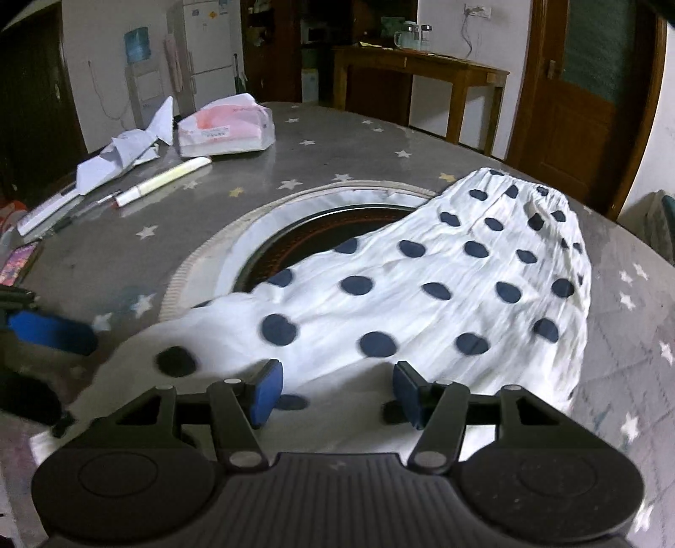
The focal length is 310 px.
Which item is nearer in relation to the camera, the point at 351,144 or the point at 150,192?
the point at 150,192

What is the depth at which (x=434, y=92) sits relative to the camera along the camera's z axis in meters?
1.770

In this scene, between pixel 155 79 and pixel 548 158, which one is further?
pixel 155 79

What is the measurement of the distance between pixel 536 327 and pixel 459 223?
0.125 metres

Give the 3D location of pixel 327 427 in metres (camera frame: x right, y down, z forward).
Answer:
(-0.004, 0.060, 0.129)

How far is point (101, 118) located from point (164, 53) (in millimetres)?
931

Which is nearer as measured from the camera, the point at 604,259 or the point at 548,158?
the point at 604,259

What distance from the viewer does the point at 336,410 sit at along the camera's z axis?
0.136 meters

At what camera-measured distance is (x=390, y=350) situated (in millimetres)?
168

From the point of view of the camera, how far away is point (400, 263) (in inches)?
8.52

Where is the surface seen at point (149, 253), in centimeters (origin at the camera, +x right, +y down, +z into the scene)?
(-16.7, -3.3, 24.2)

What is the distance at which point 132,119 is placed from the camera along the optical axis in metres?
2.391

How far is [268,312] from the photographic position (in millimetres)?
174

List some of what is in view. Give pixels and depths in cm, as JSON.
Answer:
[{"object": "bench", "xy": [338, 139], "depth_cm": 42.3}]

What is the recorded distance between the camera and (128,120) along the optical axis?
7.769ft

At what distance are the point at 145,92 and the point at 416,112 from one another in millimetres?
2675

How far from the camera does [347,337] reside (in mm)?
169

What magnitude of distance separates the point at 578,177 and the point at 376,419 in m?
2.231
